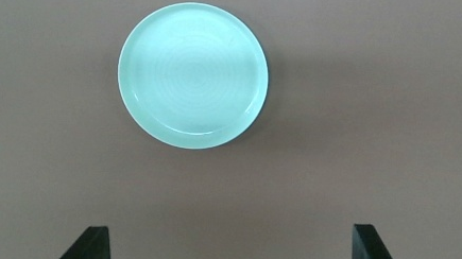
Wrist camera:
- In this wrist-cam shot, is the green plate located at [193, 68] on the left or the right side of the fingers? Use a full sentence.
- To grasp the green plate located at [193, 68], the jaws have to slide left.
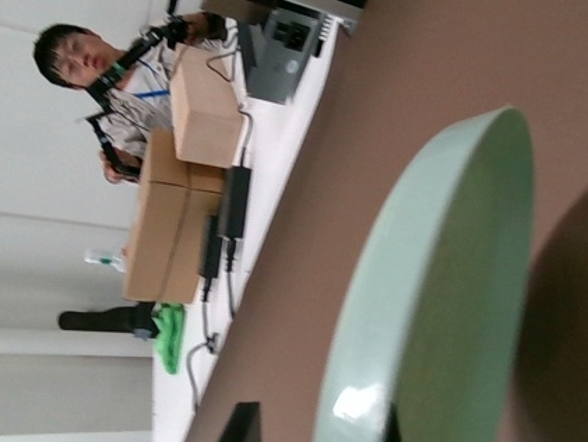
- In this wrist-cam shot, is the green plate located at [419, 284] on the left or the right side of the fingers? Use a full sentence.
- To grasp the green plate located at [419, 284], the jaws have to slide right.
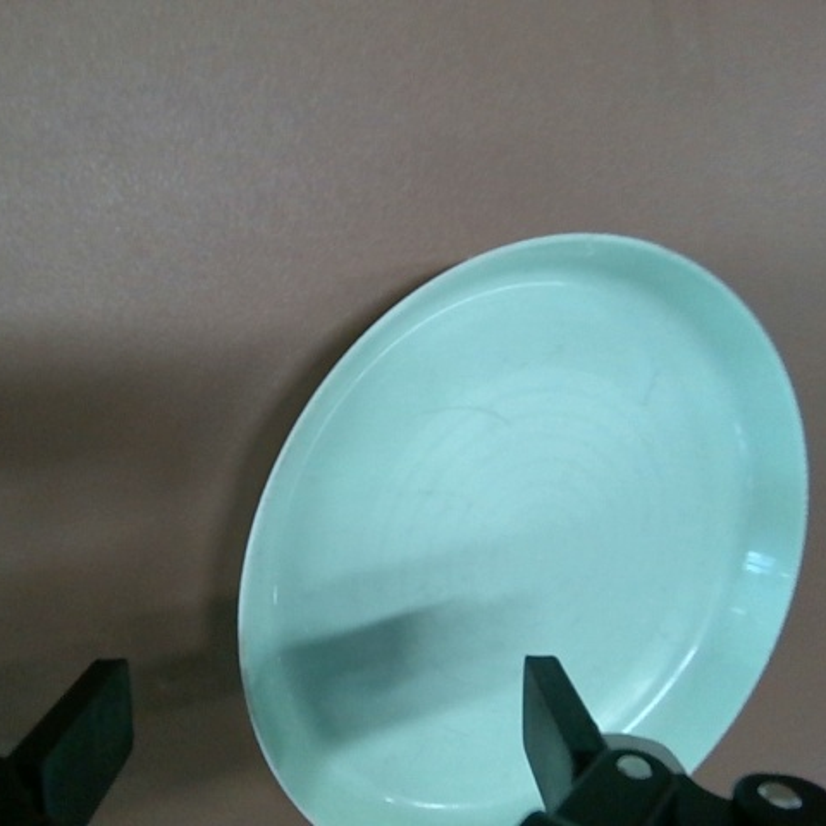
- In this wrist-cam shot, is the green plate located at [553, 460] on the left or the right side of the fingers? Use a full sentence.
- To grasp the green plate located at [553, 460], the jaws have to slide right.
